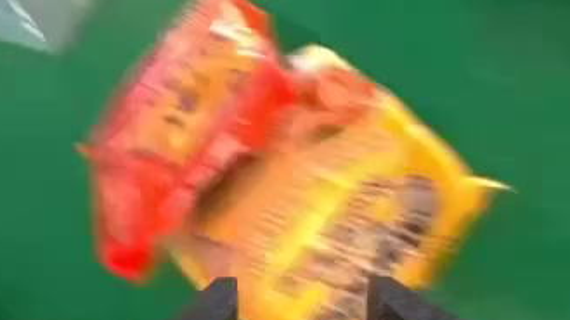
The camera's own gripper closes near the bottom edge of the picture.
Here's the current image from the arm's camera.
L/R of the noodle packet at <352, 206> w.r.t. gripper: right
the red packet at <205, 96> lateral offset from the fingertips: left 37 mm
Camera frame vertical offset sign from the tool axis for the red packet at <205, 96>: up
the noodle packet at <352, 206> depth value: 243 mm
distance from camera to the red packet at <205, 96>: 262 mm
